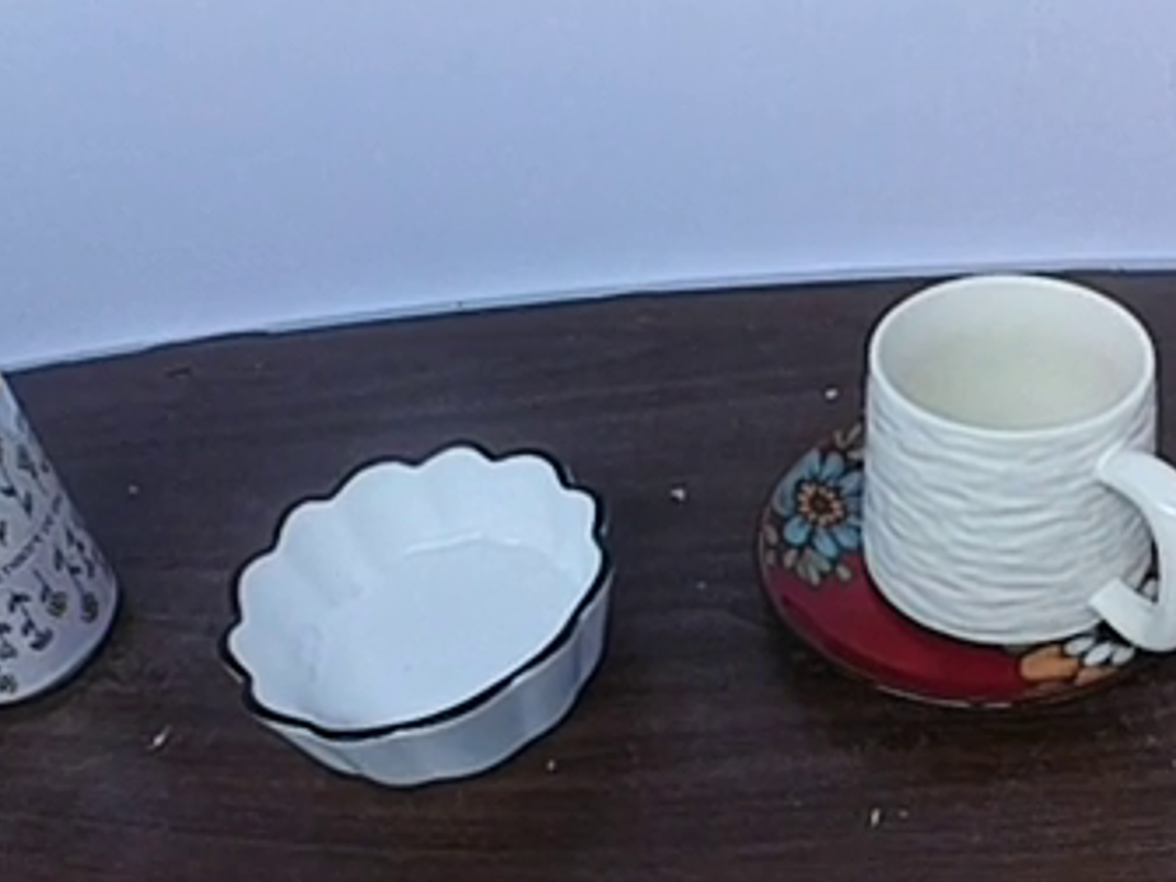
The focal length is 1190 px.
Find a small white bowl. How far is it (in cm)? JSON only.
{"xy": [414, 631], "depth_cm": 42.2}
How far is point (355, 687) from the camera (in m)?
0.41
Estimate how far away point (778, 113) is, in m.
0.55
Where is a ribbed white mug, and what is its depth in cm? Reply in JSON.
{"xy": [1020, 509], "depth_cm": 34.4}
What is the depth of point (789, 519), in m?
0.43
